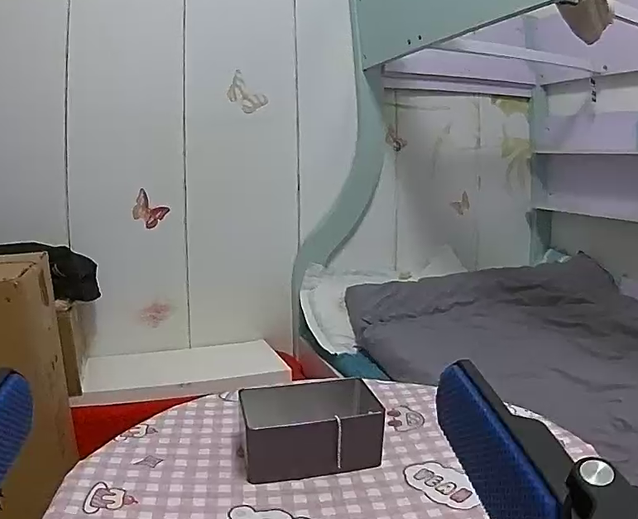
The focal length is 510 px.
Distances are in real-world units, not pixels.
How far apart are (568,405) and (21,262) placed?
122.3cm

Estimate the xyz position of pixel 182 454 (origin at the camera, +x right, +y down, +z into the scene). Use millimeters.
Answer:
(-143, 217, 521)

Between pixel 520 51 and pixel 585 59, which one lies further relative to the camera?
pixel 585 59

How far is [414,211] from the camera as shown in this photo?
1.946m

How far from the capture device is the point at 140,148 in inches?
61.15

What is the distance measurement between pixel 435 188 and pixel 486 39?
693 millimetres

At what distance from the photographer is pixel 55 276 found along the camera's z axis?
125.7 cm

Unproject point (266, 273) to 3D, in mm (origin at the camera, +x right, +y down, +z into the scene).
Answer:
(-183, 48, 1779)

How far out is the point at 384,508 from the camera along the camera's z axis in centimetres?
43.5

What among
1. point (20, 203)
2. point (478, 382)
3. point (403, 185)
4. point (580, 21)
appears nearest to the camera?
point (478, 382)

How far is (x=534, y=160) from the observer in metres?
2.122

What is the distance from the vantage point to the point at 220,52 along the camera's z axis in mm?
1593

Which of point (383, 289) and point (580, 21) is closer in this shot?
point (580, 21)

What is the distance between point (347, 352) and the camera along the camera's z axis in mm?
1548

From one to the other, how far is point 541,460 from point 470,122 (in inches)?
81.38

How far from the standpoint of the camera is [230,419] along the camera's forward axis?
1.998ft

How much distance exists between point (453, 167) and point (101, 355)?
4.903ft
